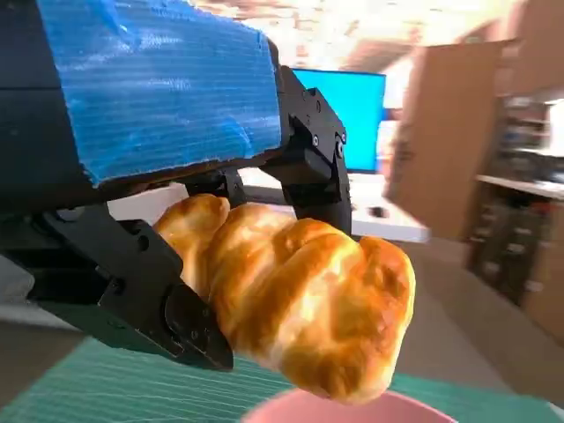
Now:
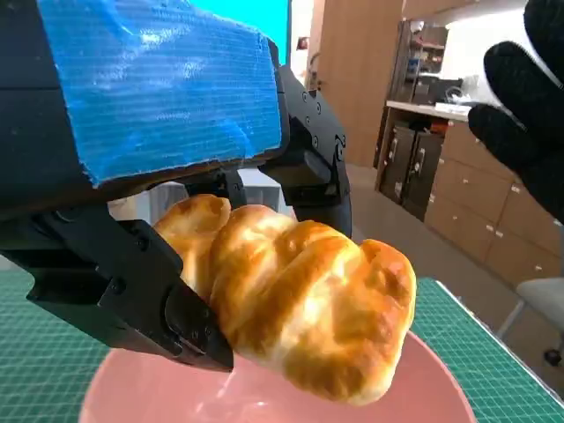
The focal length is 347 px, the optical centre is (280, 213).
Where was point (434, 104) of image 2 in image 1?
[535, 181]
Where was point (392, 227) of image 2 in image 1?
[482, 312]
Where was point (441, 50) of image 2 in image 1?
[546, 126]
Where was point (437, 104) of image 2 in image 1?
[538, 182]
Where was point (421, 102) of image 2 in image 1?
[521, 179]
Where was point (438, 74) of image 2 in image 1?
[541, 150]
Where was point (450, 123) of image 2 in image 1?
[554, 203]
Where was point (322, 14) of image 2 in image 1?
[415, 88]
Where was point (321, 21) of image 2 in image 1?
[413, 95]
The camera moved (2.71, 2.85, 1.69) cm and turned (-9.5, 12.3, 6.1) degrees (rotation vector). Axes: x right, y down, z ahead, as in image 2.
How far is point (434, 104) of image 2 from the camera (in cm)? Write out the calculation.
Same point in image 1: (535, 181)
Lens distortion: small
Without the rotation = (535, 181) rotated by (9.5, -12.3, -6.1) degrees = (434, 108)
Shift in y = 108 - 104 = 4 px, too small to triangulate
Depth by eye: about 248.5 cm
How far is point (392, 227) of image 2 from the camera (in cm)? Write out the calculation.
Same point in image 1: (482, 312)
Lens distortion: small
Without the rotation = (482, 312) rotated by (9.5, -12.3, -6.1) degrees = (393, 230)
Shift in y = 230 - 227 = 3 px, too small to triangulate
Depth by eye: about 237.3 cm
